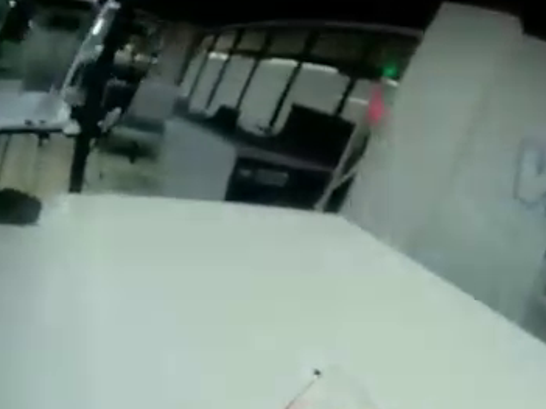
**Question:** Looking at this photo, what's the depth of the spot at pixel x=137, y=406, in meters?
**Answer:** 0.201 meters

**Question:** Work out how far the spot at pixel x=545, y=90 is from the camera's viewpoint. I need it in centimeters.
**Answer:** 168.1 centimeters

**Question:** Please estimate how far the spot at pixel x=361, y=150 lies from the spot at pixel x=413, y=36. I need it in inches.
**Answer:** 54.0 inches

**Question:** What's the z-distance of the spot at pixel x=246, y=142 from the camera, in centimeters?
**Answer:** 223.7 centimeters

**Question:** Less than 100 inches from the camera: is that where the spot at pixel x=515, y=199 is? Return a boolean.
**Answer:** true

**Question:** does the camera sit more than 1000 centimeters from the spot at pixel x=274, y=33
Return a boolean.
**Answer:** false

